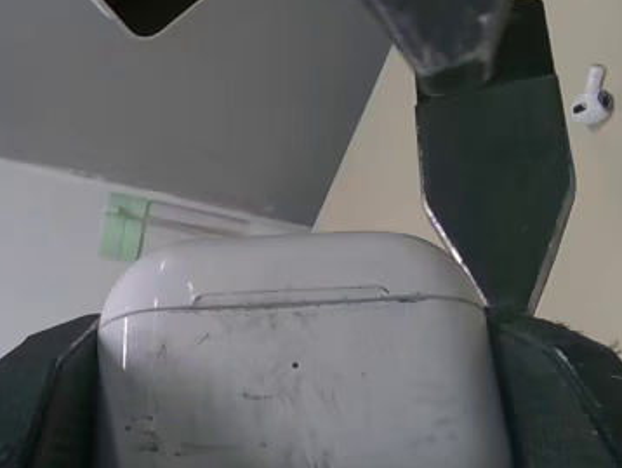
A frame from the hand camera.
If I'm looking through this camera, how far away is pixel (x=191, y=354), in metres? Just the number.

0.083

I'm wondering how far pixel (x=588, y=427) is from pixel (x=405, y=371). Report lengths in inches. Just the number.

0.9

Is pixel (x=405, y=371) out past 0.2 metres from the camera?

No.

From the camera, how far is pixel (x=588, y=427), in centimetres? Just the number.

6.9

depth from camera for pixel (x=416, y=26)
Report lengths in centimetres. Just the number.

8.1

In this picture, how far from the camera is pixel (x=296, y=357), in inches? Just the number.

3.3

